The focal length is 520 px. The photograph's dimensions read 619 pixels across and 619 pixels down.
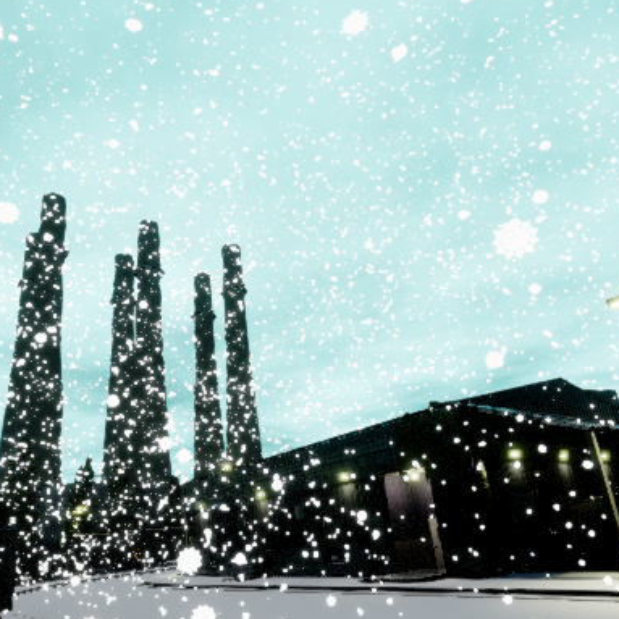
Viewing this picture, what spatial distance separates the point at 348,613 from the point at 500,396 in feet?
50.2

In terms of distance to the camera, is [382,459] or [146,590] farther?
[146,590]

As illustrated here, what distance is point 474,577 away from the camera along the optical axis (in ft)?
73.0

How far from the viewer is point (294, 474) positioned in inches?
1330

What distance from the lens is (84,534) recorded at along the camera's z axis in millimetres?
66527

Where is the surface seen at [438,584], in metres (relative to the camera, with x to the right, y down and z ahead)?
(5.49, 11.97, 21.44)

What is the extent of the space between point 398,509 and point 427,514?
1574 mm

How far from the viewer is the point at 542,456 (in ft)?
94.3

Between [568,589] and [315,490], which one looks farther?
[315,490]

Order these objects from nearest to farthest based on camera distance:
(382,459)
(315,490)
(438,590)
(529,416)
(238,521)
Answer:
(438,590) → (529,416) → (382,459) → (315,490) → (238,521)

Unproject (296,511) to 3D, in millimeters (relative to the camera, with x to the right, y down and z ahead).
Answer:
(-906, 13528, 32662)

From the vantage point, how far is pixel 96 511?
72.3 m

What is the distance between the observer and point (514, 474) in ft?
86.9

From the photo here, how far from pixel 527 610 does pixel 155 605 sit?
1848cm

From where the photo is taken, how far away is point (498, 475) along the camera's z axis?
84.0ft

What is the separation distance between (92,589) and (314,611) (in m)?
31.0

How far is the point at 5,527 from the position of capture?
693 inches

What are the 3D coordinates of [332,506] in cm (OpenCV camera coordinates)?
(130, 1218, 3025)

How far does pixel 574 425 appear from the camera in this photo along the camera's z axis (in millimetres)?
20528

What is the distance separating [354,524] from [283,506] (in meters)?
6.93

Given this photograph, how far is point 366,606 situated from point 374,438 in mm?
10966

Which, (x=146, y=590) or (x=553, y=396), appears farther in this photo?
(x=146, y=590)

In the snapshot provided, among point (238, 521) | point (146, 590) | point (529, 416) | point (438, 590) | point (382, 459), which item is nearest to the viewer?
point (438, 590)
